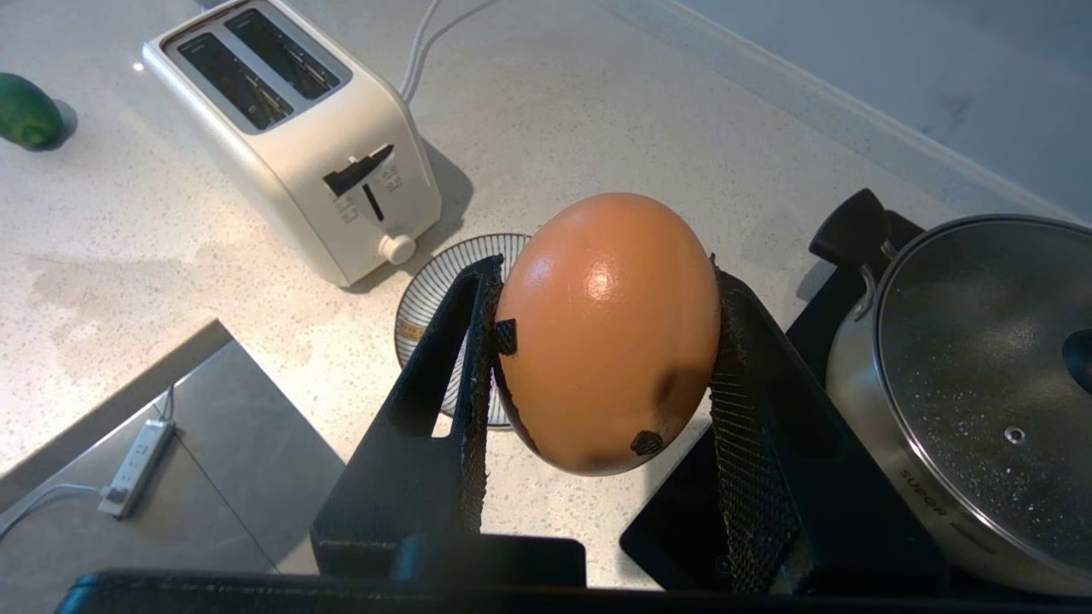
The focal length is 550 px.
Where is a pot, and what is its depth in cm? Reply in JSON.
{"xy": [961, 365], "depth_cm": 35.0}
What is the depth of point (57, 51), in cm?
66.7
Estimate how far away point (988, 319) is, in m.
0.368
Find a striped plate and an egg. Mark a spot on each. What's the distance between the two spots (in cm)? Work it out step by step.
Striped plate: pixel (430, 284), depth ~ 49.7 cm
Egg: pixel (608, 308), depth ~ 9.6 cm
Difference across the image ~ 11.8 cm
Depth difference = 49.7 - 9.6 = 40.1 cm
Distance = sqrt(difference across the image**2 + depth difference**2) = sqrt(11.8**2 + 40.1**2) = 41.8 cm
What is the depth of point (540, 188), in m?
0.574
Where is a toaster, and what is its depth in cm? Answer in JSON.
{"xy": [301, 118], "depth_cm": 39.5}
